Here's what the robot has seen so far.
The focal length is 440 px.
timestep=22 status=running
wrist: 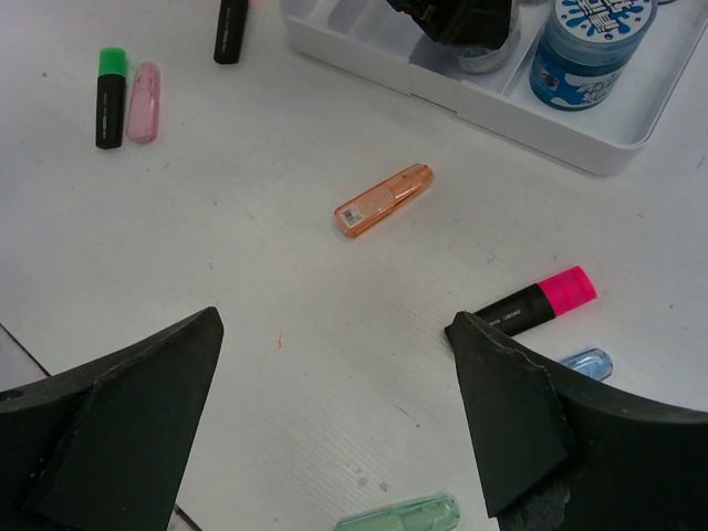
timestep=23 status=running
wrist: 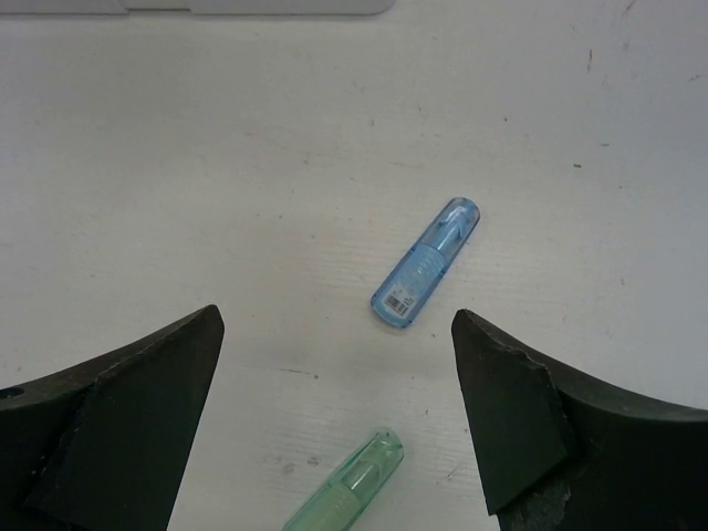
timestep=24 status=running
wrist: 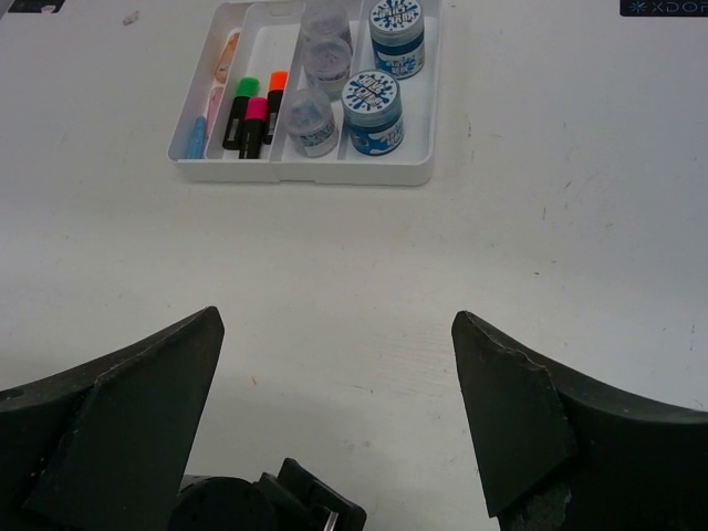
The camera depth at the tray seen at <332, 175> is four hundred ninety-three millimetres.
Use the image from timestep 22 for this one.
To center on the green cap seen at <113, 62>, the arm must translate left.
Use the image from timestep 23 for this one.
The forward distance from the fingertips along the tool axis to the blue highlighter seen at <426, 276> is seventy-one millimetres.
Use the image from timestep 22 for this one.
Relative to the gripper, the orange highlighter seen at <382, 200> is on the right.
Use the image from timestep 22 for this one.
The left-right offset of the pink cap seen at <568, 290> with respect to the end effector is one hundred fifty-three millimetres to the right.
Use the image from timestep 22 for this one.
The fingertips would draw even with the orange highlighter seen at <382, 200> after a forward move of one hundred seventy-seven millimetres.
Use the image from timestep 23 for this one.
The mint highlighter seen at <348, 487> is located one hundred thirty-one millimetres from the end effector's fingertips.
